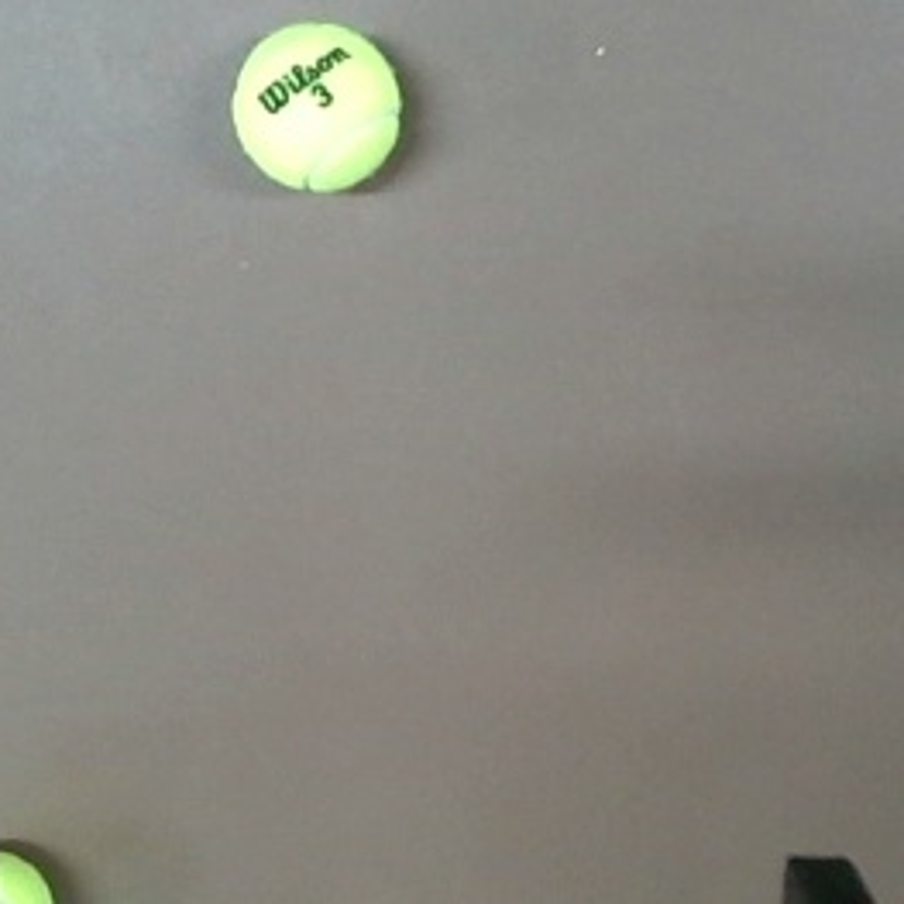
<question>I want to know how far the ball at pixel [314, 87] is from the camera.</question>
<answer>0.526 m</answer>
<question>How wide does the hand have to open to take the ball at pixel [314, 87]?</question>
<answer>0.066 m</answer>
